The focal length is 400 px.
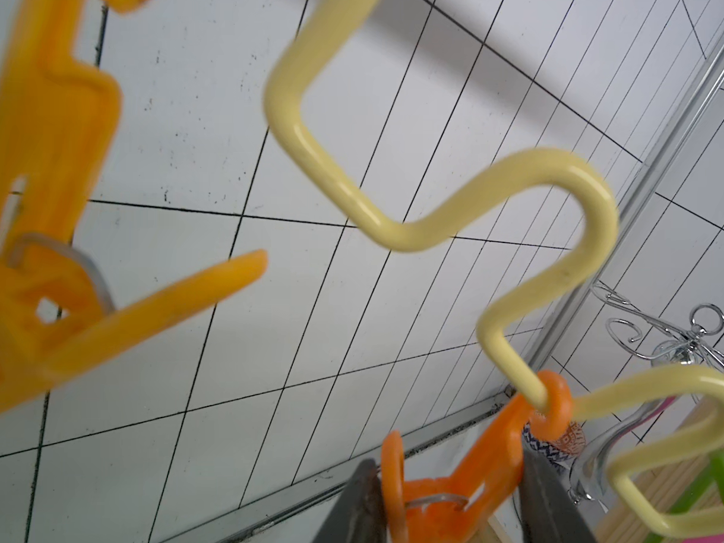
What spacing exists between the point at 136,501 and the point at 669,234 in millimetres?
700

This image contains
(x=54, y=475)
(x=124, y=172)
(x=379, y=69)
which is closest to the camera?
(x=124, y=172)

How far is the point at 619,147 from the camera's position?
472 mm

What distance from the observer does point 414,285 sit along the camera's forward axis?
40.3 centimetres

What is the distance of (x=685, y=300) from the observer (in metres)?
0.53

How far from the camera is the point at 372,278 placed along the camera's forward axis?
36.3 cm

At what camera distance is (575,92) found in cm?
36.5

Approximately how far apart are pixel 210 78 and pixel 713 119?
65.5 cm

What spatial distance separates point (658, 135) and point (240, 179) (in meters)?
0.59

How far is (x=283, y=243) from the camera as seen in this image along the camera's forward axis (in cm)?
29.4

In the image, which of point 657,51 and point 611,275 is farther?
point 611,275

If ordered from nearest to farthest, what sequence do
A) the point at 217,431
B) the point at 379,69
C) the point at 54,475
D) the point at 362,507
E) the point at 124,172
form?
the point at 362,507 < the point at 124,172 < the point at 379,69 < the point at 54,475 < the point at 217,431

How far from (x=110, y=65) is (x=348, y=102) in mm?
119

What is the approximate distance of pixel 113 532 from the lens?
1.169 ft

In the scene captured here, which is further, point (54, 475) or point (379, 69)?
point (54, 475)

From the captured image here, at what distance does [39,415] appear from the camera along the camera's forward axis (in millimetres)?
274

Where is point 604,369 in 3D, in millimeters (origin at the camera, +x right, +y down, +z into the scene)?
(402, 154, 609)

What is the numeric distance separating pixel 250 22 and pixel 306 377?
273mm

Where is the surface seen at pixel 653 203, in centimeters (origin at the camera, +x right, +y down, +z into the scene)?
(46.2, -10.0, 55.6)

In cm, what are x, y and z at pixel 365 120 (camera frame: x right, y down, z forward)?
(0.4, -9.6, 26.9)

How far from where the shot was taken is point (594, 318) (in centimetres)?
61.6

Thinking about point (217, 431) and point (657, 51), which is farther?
point (657, 51)

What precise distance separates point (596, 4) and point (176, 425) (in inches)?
18.58
